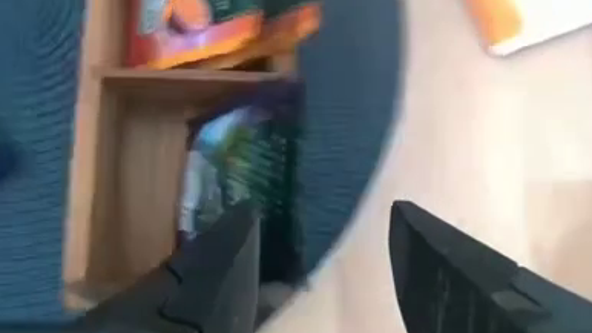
Q: Find the depth of point (275, 174). Report lengths in cm. A rough figure will do.
A: 15 cm
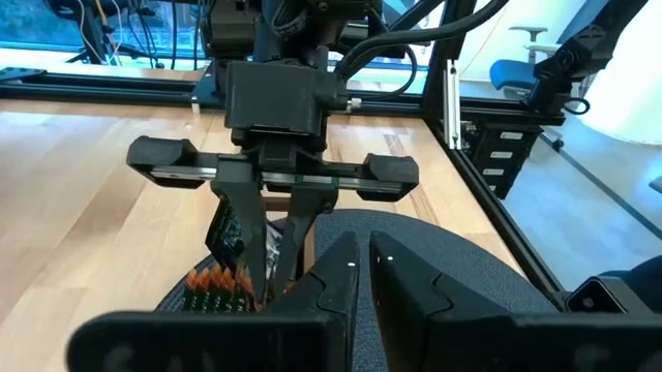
Q: Find the depth of point (642, 161). Report lengths in cm. A rough figure will do.
A: 232 cm
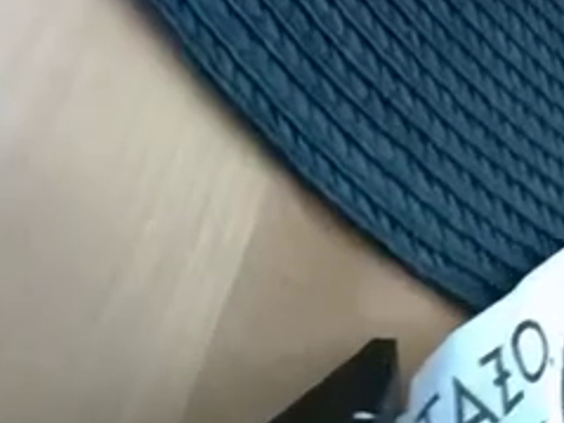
Q: Find the depth of point (286, 178). Report lengths in cm. A rough figure will do.
A: 10 cm
